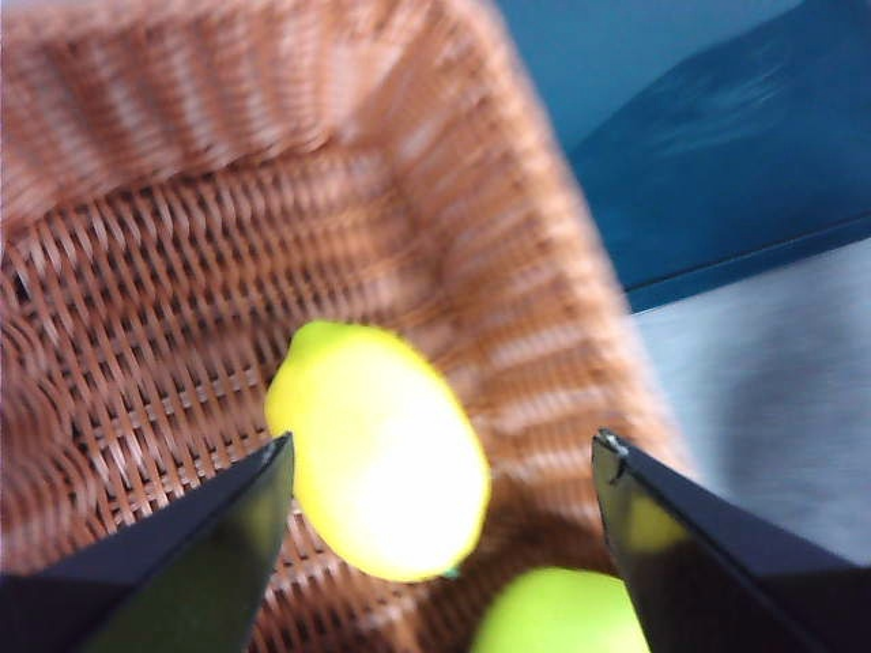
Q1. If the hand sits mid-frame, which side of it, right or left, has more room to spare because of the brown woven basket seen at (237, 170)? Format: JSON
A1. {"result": "right"}

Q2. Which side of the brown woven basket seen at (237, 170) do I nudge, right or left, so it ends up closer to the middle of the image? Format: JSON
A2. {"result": "left"}

